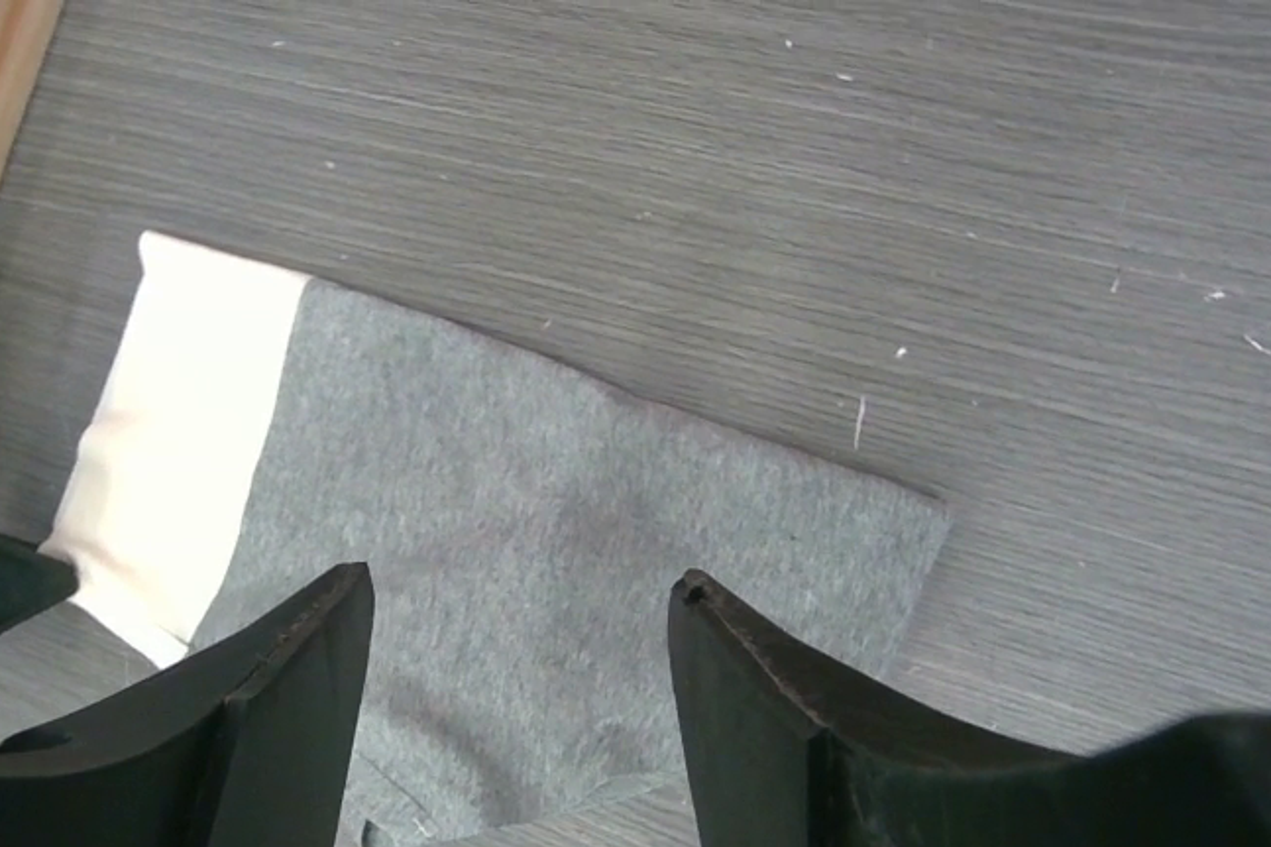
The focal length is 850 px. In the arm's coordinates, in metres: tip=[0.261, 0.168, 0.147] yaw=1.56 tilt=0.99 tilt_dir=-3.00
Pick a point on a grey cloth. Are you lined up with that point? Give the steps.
Grey cloth: at (525, 492)
Spot straight below the gripper: (612, 577)
Gap right in the image ~ -0.028 m
Gap up in the image ~ 0.030 m
Image right, in the arm's axes = (cos(yaw), sin(yaw)) = (cos(1.56), sin(1.56)) = (0.011, 1.000)
Image up, in the arm's axes = (-sin(yaw), cos(yaw)) = (-1.000, 0.011)
Move = gap right * image right + gap up * image up = -0.028 * (0.011, 1.000) + 0.030 * (-1.000, 0.011) = (-0.030, -0.028) m
Target = tip + move = (0.261, 0.168) + (-0.030, -0.028) = (0.231, 0.140) m
Length of the move = sqrt((-0.030)**2 + (-0.028)**2) = 0.041 m
Lined up (within 0.02 m)? 0.041 >= 0.02, so no
